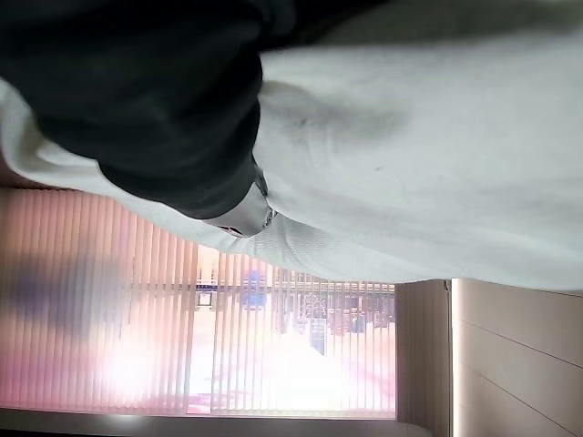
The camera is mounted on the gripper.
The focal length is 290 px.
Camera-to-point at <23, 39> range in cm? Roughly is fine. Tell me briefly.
The camera is 11 centimetres from the point at <23, 39>.
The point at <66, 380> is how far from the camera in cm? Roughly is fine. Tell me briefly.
It's 176 centimetres away.
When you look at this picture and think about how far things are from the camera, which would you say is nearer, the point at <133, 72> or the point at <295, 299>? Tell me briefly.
Looks like the point at <133, 72>.
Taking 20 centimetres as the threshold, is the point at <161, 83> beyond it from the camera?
nope
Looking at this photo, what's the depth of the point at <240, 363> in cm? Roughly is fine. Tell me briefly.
170 centimetres from the camera.
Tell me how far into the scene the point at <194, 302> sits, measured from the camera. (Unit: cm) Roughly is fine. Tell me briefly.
Roughly 184 centimetres from the viewpoint.
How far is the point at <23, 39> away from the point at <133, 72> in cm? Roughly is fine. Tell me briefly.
Roughly 4 centimetres.
